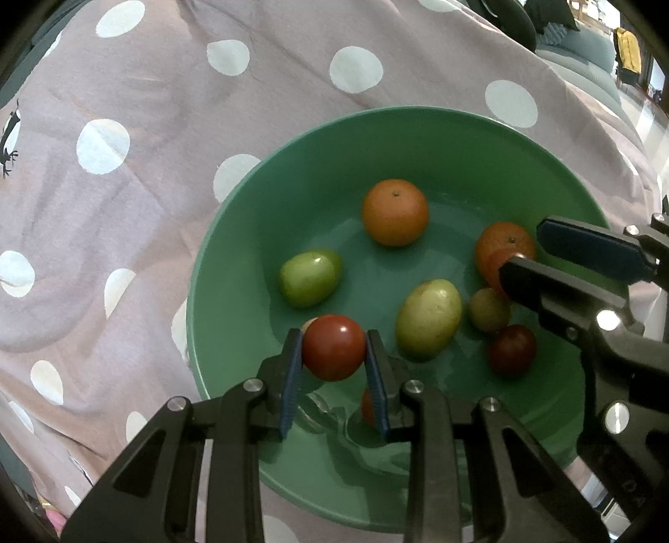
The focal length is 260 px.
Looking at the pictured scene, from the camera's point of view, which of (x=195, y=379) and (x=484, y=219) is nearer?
(x=195, y=379)

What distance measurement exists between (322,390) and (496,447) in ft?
0.362

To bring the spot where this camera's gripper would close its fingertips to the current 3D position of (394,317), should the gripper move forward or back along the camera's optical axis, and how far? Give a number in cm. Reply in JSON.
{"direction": "forward", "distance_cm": 2.4}

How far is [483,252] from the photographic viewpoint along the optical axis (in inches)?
5.19

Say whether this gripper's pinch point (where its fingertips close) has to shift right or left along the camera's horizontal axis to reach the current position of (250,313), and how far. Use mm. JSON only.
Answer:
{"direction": "left", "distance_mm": 49}

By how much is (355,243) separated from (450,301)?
0.082 meters

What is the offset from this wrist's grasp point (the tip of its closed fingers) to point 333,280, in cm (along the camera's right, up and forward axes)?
(0.0, 3.0, 2.8)

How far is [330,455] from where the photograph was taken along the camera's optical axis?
99 millimetres

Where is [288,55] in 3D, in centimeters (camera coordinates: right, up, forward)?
(-5.9, 27.8, 23.5)

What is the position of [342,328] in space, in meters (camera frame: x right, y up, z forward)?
(0.003, -0.024, 0.109)

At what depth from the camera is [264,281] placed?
6.22 inches

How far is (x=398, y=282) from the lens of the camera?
16.5cm

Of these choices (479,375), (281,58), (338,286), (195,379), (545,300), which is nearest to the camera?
(545,300)

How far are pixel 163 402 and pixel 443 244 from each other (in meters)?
0.273

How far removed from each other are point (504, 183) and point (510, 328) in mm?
88

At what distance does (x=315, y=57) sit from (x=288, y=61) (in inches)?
1.38

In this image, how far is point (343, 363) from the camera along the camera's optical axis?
105 mm

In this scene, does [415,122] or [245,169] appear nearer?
[415,122]

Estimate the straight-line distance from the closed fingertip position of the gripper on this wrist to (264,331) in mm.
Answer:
47

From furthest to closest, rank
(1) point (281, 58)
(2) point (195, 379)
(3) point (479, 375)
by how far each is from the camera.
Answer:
(1) point (281, 58)
(3) point (479, 375)
(2) point (195, 379)

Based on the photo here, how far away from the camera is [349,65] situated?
0.233 meters

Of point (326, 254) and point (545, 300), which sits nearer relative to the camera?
point (545, 300)

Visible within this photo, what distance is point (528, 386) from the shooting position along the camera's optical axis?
101 millimetres

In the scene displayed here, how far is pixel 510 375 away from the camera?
11.0 centimetres

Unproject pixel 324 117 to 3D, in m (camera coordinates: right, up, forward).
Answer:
(-0.012, 0.184, 0.263)

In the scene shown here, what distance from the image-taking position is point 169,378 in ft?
0.601
